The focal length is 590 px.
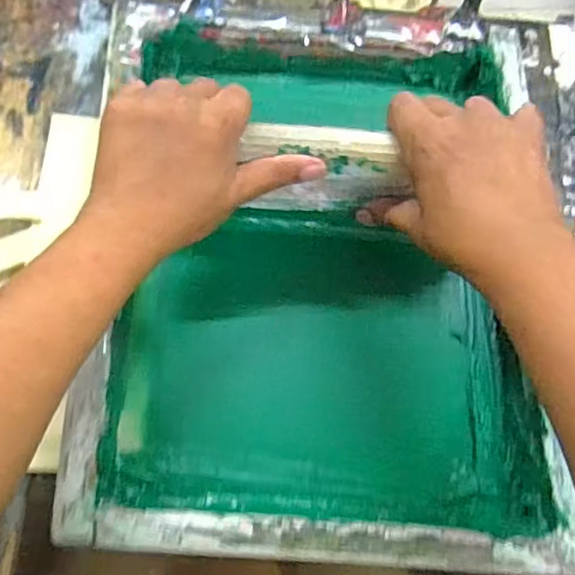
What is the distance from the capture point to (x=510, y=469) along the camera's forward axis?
0.44 m

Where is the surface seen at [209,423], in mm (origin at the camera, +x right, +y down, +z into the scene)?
(-57, 100, 425)

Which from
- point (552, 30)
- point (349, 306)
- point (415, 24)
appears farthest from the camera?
point (552, 30)

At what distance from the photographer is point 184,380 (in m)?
0.43

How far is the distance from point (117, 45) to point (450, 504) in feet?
1.49

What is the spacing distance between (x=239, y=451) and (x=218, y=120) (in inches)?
8.95

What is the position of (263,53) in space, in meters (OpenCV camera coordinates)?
(-0.023, -0.205, 0.543)

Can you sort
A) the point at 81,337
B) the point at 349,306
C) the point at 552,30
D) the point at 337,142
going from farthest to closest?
the point at 552,30 → the point at 349,306 → the point at 337,142 → the point at 81,337

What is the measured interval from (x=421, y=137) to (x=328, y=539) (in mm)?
259

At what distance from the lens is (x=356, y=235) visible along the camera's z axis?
0.47 meters

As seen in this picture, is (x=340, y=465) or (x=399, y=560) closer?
(x=399, y=560)

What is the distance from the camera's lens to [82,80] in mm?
544

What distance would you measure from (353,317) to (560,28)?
1.253ft

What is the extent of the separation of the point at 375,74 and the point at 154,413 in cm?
36.7

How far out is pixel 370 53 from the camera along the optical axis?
557mm

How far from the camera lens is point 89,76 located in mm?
547

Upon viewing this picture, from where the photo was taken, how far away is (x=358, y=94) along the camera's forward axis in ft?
1.91

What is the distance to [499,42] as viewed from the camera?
0.56 meters

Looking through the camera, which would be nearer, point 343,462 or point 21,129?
point 343,462

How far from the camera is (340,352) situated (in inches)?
17.99

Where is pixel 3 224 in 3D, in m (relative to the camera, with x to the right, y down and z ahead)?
(-0.229, -0.051, 0.461)

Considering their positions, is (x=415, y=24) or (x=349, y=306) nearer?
(x=349, y=306)

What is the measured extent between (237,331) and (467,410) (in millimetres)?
184
